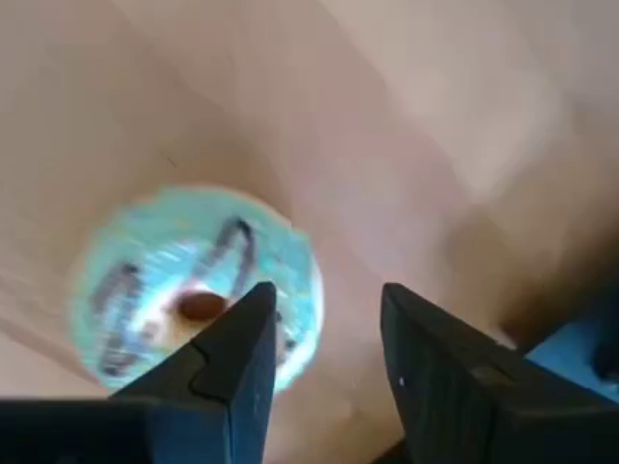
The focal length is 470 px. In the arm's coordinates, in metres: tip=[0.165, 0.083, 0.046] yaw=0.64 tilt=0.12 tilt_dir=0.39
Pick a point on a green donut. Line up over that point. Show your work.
Green donut: pixel (193, 305)
Where the gripper would land: (296, 206)
Offset right in the picture ~ -0.039 m
Offset up in the picture ~ -0.022 m
Picture right, in the arm's axes = (cos(yaw), sin(yaw)) = (cos(0.64), sin(0.64)) = (0.802, 0.597)
Picture up, in the arm's axes = (-sin(yaw), cos(yaw)) = (-0.597, 0.802)
Move = offset right * picture right + offset up * picture up = -0.039 * (0.802, 0.597) + (-0.022) * (-0.597, 0.802) = (-0.018, -0.041) m
New position = tip + move = (0.165, 0.083) + (-0.018, -0.041) = (0.147, 0.042) m
Length of the move = sqrt((-0.018)**2 + (-0.041)**2) = 0.045 m
Lined up already (within 0.02 m)? 0.045 >= 0.02, so no
